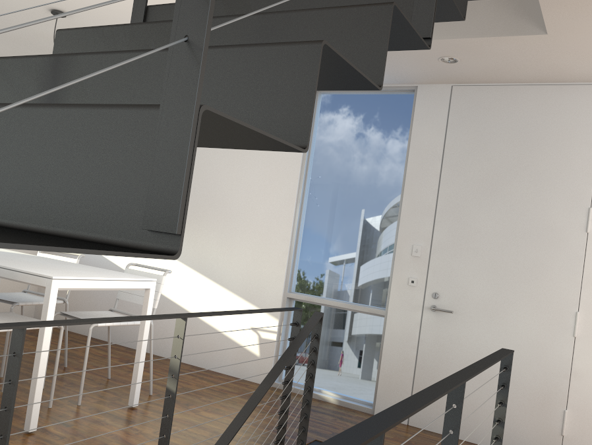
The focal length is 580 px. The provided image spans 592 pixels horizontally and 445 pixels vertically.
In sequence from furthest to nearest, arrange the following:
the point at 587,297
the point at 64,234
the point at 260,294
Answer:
the point at 260,294, the point at 587,297, the point at 64,234

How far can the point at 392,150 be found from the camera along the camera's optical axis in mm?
3994

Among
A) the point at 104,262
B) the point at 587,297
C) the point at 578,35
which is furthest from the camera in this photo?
the point at 104,262

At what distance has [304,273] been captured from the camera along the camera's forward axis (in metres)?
4.22

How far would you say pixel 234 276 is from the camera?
4426 mm

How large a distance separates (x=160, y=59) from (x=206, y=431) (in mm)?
2482

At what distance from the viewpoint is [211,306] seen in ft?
14.8

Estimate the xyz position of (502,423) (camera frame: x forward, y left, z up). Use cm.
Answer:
(249, -89, -86)

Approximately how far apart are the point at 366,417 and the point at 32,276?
218 centimetres

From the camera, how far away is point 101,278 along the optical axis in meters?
2.98

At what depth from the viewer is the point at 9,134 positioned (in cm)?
78

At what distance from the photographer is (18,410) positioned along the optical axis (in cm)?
300

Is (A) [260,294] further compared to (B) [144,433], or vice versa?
(A) [260,294]

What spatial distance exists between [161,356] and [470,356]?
243 centimetres

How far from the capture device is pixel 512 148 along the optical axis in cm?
355

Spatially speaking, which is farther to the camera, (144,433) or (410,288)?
(410,288)

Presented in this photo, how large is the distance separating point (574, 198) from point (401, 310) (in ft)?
4.08

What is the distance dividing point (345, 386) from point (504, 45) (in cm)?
239

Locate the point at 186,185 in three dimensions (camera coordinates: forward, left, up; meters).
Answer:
(0.62, 0.12, 0.04)

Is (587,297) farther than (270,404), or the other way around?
(270,404)

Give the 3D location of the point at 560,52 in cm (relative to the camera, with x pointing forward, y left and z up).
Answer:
(300, -137, 88)

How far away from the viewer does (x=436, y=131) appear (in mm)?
3788

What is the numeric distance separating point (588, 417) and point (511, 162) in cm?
151
